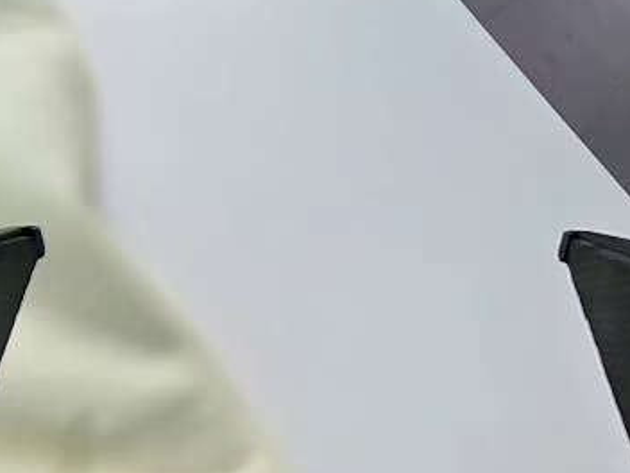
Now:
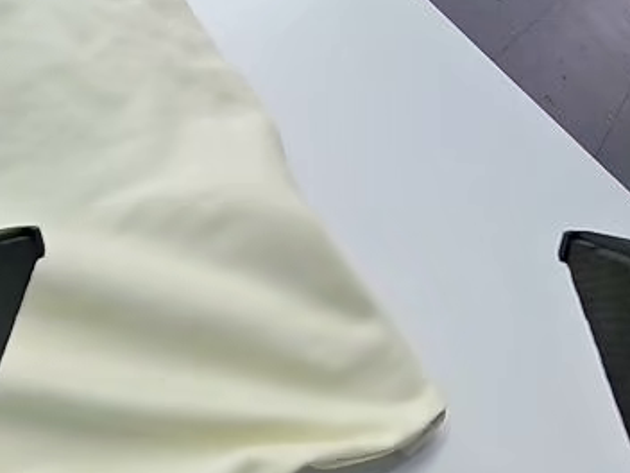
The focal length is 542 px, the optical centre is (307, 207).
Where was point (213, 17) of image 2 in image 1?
out of view
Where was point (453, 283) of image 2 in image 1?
[331, 292]
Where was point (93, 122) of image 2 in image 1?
out of view
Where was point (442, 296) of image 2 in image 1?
[311, 311]
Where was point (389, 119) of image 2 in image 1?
[280, 57]
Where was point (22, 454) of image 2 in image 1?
out of view
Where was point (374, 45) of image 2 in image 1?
out of view
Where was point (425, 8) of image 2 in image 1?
out of view
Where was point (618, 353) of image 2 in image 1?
on the gripper
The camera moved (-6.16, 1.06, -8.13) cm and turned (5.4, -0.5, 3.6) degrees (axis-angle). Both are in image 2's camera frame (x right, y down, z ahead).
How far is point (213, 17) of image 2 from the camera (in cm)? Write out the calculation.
Match in image 1: out of view, so can't triangulate
Depth ≈ 30.1 cm
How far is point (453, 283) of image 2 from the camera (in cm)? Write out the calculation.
Match in image 1: (331, 292)
Lens distortion: small
Corrected for the turn = (331, 292) rotated by (-5.4, 0.5, -3.6) degrees = (343, 343)
Disparity in x = 343 - 453 = -110 px
Pixels from centre = 343 - 307 = 36 px
Depth = (focal length · move right - pixels from centre · move ahead) / disparity = (542 · (-6.16) - 36 · (-8.13)) / (-110) = (-3338.72 - (-292.68)) / (-110) = -3046.04 / (-110) = 27.7 cm
